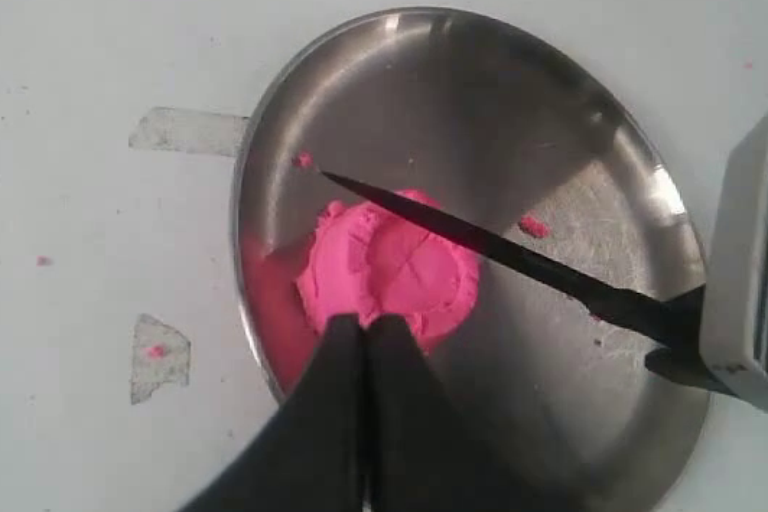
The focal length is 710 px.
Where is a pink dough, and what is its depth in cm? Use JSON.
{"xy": [377, 266], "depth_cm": 28.3}
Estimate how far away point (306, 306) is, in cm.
29.2
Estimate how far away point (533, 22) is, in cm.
43.0
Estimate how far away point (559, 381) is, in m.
0.331
